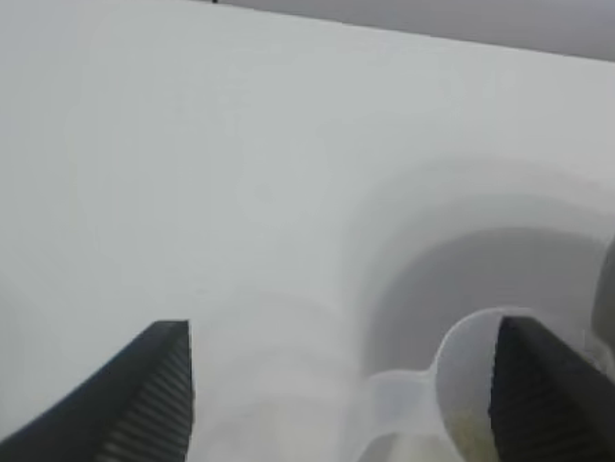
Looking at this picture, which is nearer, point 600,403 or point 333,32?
point 600,403

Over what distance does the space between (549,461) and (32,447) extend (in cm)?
6.5

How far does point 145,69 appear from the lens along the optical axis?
39.8 cm

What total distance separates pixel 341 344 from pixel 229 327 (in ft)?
0.148

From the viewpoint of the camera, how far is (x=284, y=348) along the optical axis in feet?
0.928

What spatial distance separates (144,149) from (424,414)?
0.216 meters

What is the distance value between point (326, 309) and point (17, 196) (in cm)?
14.0

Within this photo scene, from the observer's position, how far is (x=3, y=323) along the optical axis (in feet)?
0.879

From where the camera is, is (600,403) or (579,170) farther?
(579,170)

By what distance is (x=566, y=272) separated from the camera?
350 millimetres

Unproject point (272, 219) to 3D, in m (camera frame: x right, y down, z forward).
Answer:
(-0.016, -0.005, 0.333)

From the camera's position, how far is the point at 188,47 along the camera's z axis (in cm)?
42.3

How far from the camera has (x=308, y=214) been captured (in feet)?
1.116

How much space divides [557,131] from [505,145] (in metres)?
0.048

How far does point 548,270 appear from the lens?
34.8cm

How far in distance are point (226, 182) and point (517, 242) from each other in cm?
14.9

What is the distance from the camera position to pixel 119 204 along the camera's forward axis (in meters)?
0.320

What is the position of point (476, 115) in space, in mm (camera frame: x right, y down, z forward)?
(105, -72, 438)

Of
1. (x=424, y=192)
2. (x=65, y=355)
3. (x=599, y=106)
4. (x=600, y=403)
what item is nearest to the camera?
(x=600, y=403)

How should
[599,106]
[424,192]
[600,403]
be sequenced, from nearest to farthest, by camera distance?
[600,403], [424,192], [599,106]

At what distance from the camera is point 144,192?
0.329 meters

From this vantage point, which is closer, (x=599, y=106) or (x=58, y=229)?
(x=58, y=229)

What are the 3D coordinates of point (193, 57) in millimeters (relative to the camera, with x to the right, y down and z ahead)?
(-66, -101, 417)
